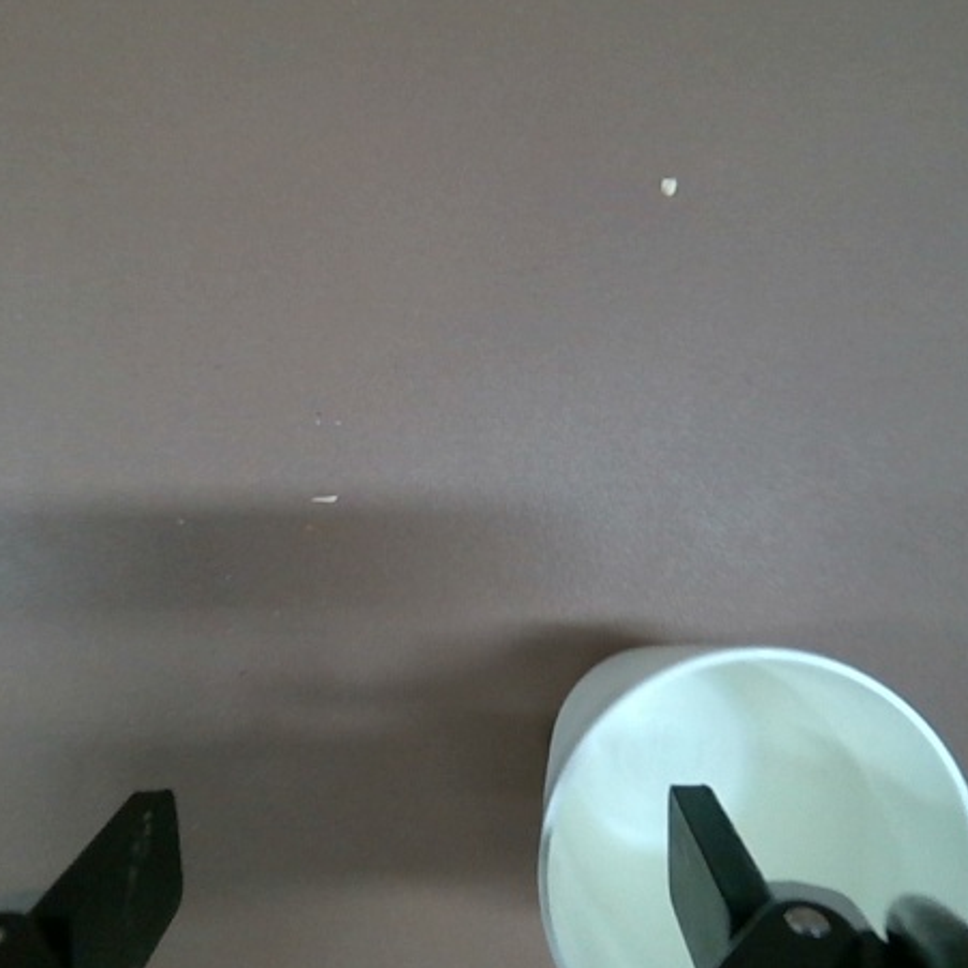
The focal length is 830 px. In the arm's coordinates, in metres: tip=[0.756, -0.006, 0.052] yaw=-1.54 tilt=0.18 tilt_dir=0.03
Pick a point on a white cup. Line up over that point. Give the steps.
White cup: at (842, 793)
Where the gripper would land: (435, 737)
Gap right in the picture ≈ 0.097 m
Gap up in the picture ≈ -0.009 m
Picture right, in the arm's axes = (cos(yaw), sin(yaw)) = (cos(-1.54), sin(-1.54)) = (0.031, -1.000)
Picture up, in the arm's axes = (-sin(yaw), cos(yaw)) = (1.000, 0.031)
Move = gap right × picture right + gap up × picture up = 0.097 × (0.031, -1.000) + (-0.009) × (1.000, 0.031) = (-0.006, -0.097) m
New position = tip + move = (0.756, -0.006) + (-0.006, -0.097) = (0.750, -0.103) m
Distance to move = √((-0.006)² + (-0.097)²) = 0.097 m
Already lined up (within 0.02 m)? 0.097 ≥ 0.02, so no
